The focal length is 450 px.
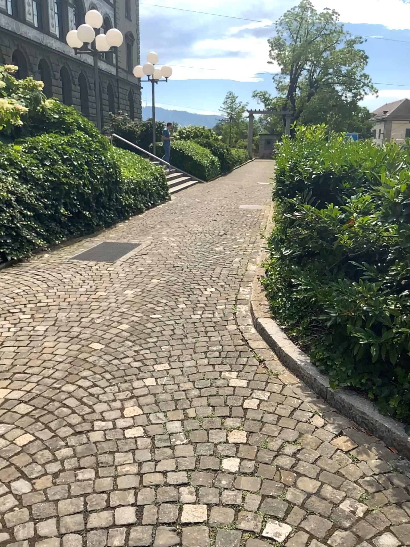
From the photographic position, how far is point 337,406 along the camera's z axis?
259 centimetres

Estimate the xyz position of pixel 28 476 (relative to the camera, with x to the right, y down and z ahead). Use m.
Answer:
(-0.79, 0.93, 2.03)

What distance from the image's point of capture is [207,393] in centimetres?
280

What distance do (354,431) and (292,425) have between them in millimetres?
315

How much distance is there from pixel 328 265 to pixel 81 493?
2193mm

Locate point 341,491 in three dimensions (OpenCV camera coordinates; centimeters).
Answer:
(59, 96, 194)

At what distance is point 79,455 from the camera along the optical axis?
2.19 metres

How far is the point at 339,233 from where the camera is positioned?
305 centimetres

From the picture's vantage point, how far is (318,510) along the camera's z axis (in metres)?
1.84

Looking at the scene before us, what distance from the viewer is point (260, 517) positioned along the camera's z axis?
181 centimetres

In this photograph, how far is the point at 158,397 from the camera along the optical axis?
2.75 metres

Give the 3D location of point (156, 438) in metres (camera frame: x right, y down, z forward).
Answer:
(-0.25, 0.88, 2.34)

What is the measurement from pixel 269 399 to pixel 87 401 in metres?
1.07

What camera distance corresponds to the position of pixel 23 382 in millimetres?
2889

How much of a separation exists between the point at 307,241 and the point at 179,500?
7.51 feet

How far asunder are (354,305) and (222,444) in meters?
1.16

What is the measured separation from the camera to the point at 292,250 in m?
3.81
